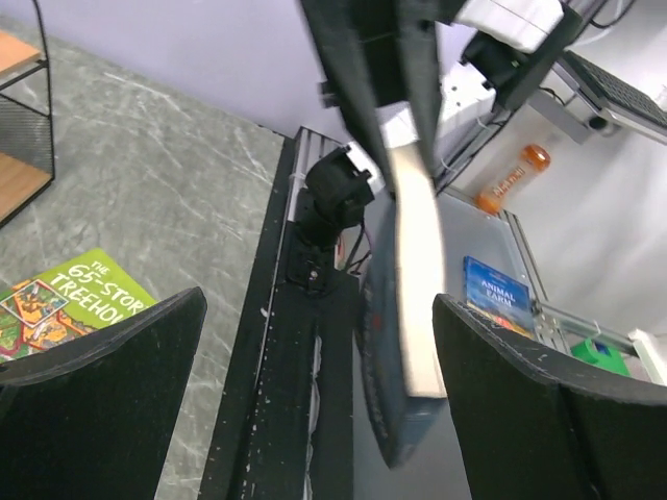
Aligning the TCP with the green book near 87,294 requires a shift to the left.
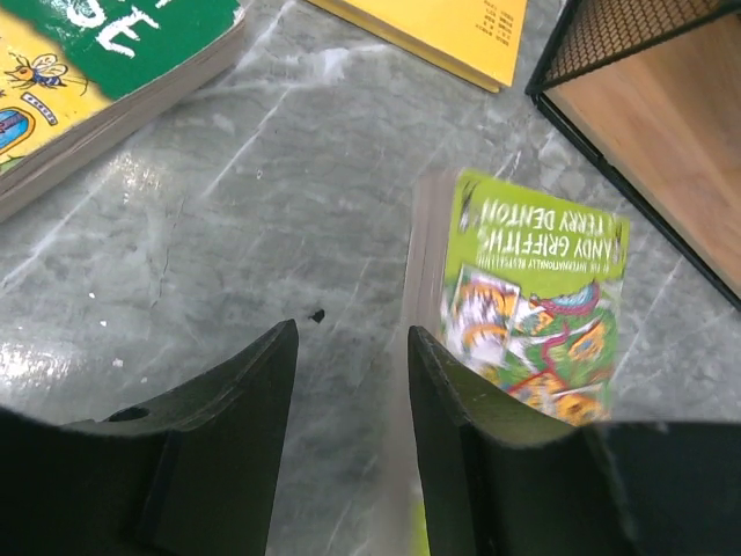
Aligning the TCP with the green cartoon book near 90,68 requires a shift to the left.
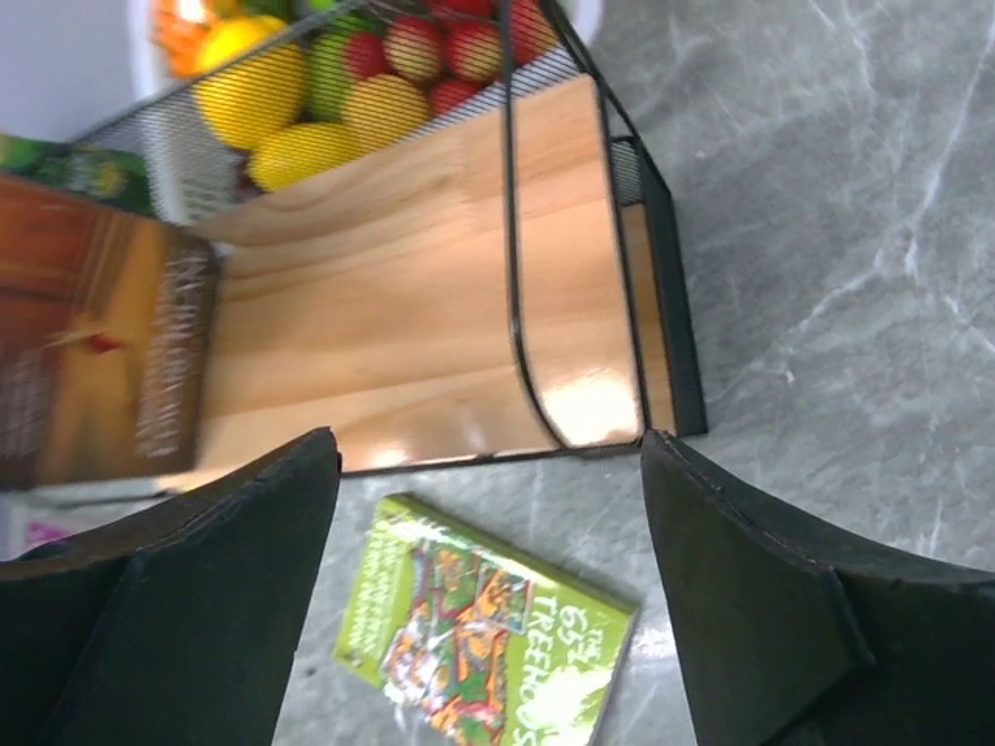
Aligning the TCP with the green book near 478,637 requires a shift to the left.
